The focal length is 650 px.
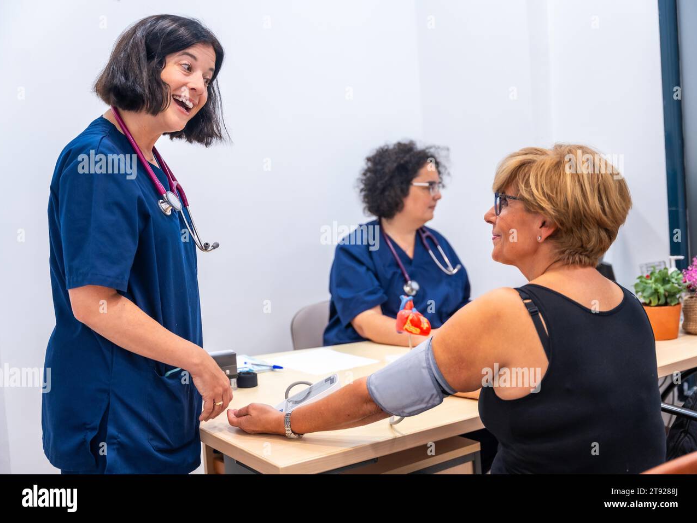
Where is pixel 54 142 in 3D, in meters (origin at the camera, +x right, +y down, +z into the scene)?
(-1.16, -0.47, 2.56)

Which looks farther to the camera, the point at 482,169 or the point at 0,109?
the point at 482,169

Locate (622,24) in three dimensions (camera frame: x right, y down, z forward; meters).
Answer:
(1.18, -1.02, 2.79)

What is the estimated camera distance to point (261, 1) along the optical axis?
10.1ft

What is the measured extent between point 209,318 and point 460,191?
147 cm

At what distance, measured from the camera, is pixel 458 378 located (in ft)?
4.06

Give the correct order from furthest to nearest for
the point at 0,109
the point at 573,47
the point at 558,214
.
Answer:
the point at 573,47 → the point at 0,109 → the point at 558,214

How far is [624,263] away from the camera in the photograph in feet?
9.44

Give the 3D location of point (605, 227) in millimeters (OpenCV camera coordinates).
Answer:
(504, -66, 1268)

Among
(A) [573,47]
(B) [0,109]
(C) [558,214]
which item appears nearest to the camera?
(C) [558,214]

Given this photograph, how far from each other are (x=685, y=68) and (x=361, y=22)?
1.62 meters

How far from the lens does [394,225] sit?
2.92m

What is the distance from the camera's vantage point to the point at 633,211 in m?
2.84

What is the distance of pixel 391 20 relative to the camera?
11.7 feet

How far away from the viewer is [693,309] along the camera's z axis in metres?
2.26

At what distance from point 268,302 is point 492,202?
1245mm

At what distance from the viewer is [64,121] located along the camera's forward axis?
257cm

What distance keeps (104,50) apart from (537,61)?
1.94 meters

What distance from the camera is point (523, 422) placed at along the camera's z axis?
1.20 metres

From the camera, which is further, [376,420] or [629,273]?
[629,273]

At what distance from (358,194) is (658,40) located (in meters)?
1.51

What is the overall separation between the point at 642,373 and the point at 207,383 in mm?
888

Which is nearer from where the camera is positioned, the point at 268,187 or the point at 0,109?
the point at 0,109
